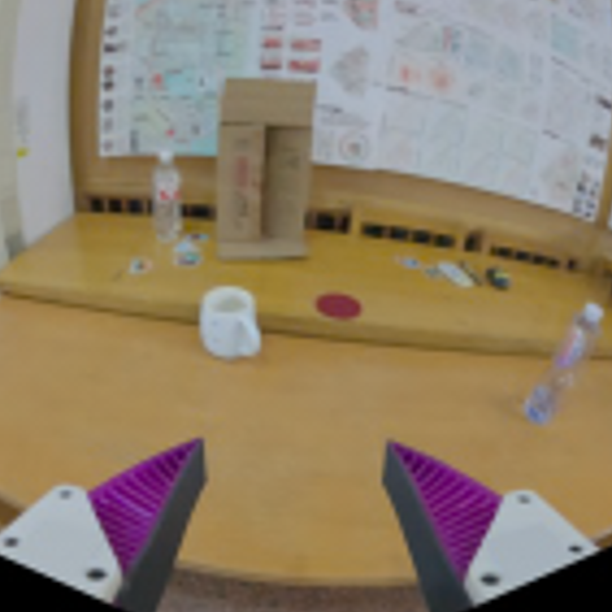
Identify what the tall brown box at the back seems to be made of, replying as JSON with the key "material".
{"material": "cardboard"}
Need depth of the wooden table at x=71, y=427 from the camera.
About 46.0 centimetres
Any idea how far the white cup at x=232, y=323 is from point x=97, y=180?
About 85.1 centimetres
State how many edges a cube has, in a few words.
Twelve edges
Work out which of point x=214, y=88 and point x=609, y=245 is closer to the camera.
Point x=214, y=88
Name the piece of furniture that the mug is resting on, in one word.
Desk
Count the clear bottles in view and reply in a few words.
Two bottles
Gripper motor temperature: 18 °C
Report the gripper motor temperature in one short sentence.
The gripper motor temperature is 18 °C.
